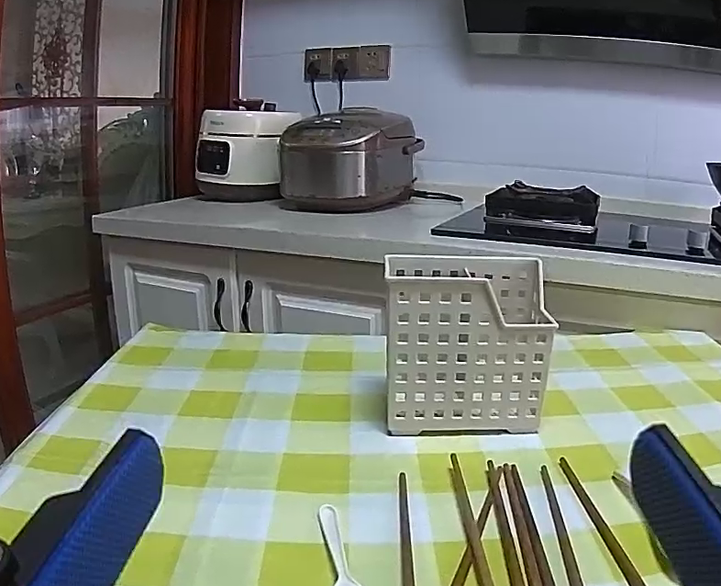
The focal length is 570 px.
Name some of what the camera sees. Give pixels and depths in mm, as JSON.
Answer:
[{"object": "slotted white basket", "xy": [465, 360], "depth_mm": 473}, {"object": "table", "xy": [236, 406], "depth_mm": 551}]

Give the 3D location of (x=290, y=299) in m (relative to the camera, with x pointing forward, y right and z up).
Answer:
(1.033, -0.128, -0.013)

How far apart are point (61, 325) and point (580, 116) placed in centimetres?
140.5

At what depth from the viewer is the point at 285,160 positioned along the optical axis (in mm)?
1185

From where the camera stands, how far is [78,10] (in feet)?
3.878

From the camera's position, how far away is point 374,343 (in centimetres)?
71.6

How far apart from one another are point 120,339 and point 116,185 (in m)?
0.453

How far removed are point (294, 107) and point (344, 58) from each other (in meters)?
0.208

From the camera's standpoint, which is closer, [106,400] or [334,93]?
[106,400]

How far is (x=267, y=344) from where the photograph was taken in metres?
0.709

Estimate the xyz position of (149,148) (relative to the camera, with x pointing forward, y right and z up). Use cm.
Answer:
(156.5, -63.3, 42.3)

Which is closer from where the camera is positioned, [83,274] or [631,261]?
[631,261]

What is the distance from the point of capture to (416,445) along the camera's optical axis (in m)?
0.483

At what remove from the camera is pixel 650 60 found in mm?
1072

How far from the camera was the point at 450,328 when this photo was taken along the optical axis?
46.5cm

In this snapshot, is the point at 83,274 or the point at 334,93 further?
the point at 334,93

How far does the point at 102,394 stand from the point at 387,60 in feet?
3.873

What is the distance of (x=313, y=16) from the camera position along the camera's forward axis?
1477mm
